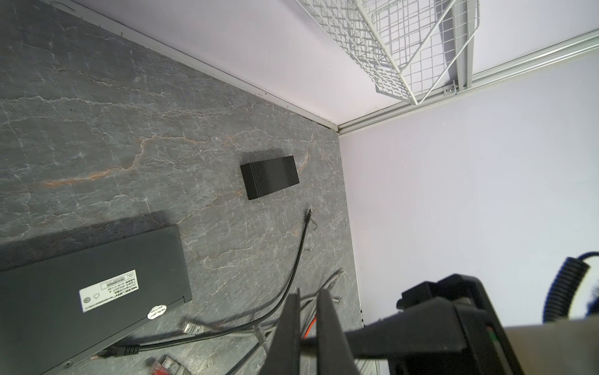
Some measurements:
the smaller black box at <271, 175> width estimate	6.3 cm
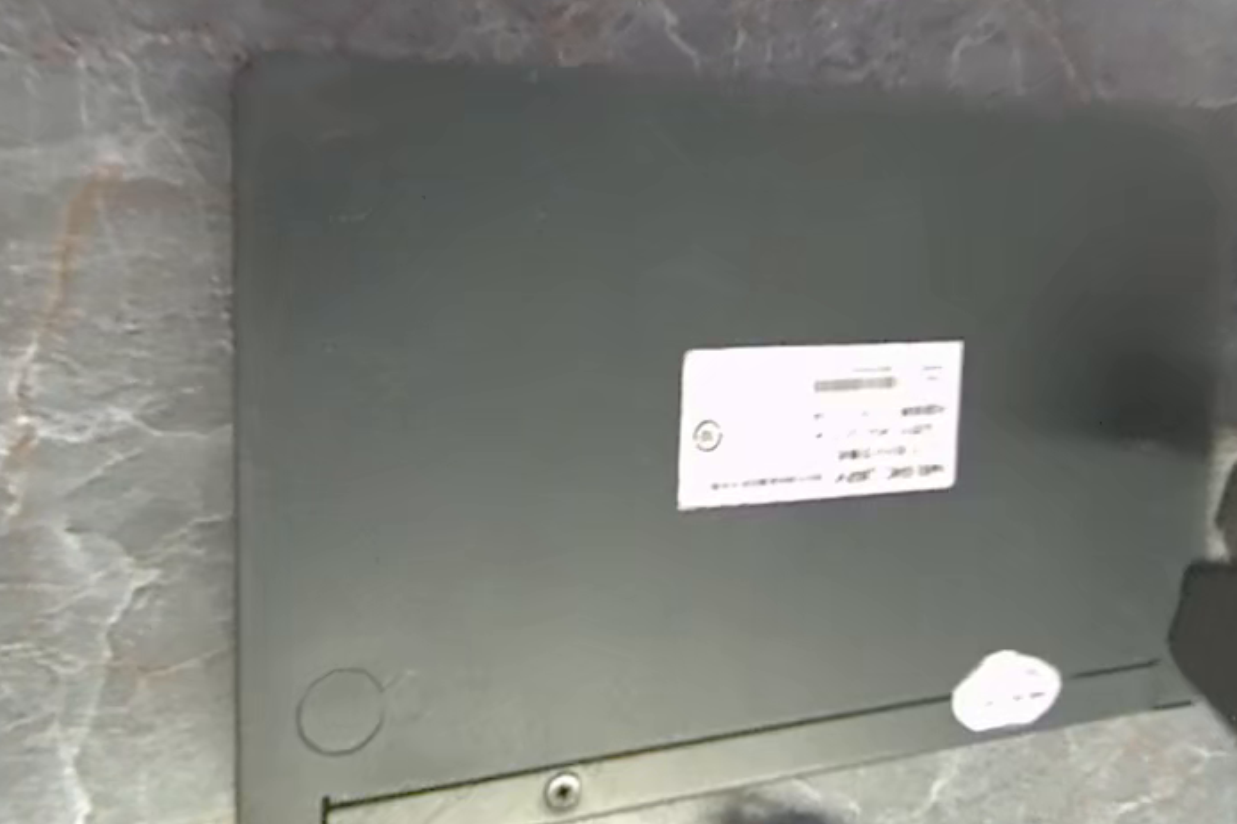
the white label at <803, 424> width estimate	2.2 cm
